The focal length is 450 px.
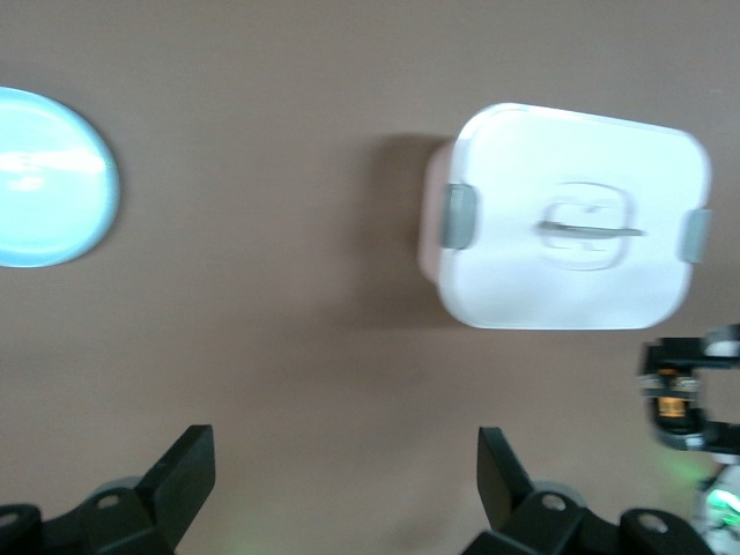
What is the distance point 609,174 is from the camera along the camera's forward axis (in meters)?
0.49

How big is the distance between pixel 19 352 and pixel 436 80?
1.978ft

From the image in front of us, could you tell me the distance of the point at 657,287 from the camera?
0.54 meters

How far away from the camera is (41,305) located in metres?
0.51

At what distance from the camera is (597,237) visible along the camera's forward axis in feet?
1.66

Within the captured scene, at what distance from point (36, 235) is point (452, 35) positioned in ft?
1.80

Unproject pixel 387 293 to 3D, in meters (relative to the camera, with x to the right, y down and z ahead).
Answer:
(0.020, 0.014, 0.617)

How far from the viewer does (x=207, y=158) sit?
527mm

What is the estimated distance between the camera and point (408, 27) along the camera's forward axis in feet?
1.82

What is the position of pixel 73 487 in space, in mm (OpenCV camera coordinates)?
(-380, 259, 562)

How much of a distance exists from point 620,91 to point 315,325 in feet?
1.81

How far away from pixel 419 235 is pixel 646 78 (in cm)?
41.6

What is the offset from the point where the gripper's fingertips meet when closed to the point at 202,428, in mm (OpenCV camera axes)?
(-46, -14, -18)

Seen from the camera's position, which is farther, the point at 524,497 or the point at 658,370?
the point at 658,370

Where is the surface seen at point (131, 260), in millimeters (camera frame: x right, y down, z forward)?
(-287, -26, 528)

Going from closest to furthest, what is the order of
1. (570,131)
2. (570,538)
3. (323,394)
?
(570,538) → (570,131) → (323,394)

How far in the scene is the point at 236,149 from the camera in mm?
533

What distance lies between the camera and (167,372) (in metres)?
0.56

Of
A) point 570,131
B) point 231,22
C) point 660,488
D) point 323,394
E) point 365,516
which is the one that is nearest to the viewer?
point 570,131

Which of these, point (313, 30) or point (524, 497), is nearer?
point (524, 497)

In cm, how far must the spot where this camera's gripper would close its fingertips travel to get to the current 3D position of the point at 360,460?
53.3

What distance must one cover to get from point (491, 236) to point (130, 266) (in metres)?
0.42

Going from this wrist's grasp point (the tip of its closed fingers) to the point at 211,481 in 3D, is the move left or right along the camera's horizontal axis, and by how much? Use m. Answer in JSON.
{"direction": "left", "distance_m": 0.044}

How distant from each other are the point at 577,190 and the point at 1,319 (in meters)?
0.66

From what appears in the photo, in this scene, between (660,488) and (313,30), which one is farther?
(660,488)

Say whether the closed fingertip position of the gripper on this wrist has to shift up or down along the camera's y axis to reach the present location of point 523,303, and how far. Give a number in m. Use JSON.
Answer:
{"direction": "up", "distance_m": 0.039}

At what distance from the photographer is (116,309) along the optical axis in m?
0.53
